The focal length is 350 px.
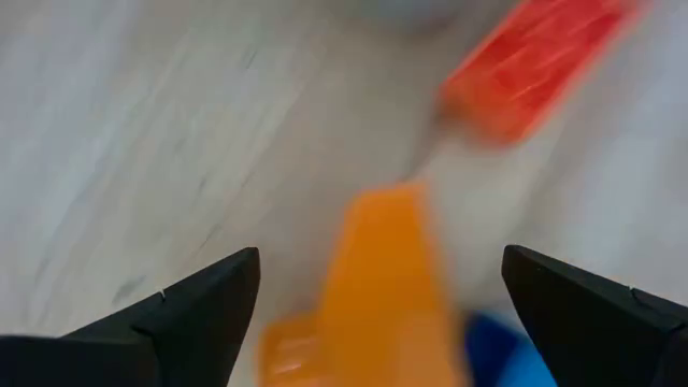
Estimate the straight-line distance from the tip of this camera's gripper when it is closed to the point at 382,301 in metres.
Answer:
0.014

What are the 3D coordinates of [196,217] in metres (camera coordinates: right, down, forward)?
(-0.054, 0.007, 0.125)

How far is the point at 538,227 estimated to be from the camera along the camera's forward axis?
0.139 m

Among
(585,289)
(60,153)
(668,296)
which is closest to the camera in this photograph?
(585,289)

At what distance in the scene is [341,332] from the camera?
10.0 cm

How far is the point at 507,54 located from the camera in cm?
11.8

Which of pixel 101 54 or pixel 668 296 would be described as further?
pixel 668 296

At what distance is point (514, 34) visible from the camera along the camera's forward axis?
118mm

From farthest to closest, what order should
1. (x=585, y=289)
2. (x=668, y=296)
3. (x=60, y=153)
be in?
(x=668, y=296)
(x=60, y=153)
(x=585, y=289)

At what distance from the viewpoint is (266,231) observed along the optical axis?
127 millimetres

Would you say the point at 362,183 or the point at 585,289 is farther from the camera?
the point at 362,183

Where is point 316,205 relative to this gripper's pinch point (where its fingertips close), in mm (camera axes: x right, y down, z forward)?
(-21, -16, 20)

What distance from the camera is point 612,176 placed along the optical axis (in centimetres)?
14.4

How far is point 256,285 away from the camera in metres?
0.105

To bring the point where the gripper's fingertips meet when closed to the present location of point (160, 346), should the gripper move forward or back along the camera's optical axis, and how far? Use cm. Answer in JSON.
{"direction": "back", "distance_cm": 5.0}

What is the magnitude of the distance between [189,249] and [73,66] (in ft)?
0.253

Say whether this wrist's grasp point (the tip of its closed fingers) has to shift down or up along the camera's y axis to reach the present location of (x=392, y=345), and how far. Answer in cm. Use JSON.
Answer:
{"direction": "down", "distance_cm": 2.4}

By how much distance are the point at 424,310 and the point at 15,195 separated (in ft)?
0.463

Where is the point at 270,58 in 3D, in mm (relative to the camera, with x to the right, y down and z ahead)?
(-29, -52, 131)

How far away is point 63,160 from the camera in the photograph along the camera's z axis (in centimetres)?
12.0

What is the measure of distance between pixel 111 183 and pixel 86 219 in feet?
0.049

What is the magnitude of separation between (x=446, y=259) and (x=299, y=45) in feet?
0.327

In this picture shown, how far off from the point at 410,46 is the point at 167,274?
0.410ft

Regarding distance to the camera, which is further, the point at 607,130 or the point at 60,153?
the point at 607,130

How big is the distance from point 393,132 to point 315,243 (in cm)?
5.2

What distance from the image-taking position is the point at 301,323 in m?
0.119

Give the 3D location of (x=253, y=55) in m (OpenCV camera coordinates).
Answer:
(-0.035, -0.053, 0.130)
